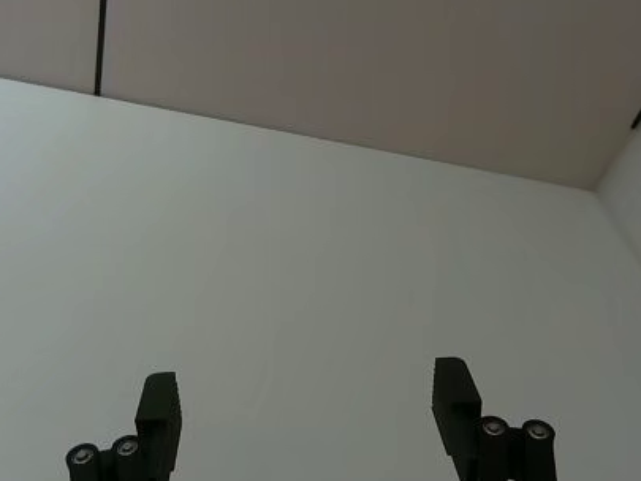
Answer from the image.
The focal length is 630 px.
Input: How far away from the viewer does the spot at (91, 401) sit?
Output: About 29.2 cm
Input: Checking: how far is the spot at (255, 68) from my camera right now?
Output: About 44.3 cm
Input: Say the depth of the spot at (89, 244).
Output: About 35.4 cm
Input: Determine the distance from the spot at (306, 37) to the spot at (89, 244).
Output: About 20.4 cm
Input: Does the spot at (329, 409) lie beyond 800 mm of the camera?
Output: No
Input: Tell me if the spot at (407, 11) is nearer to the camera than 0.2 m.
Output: No
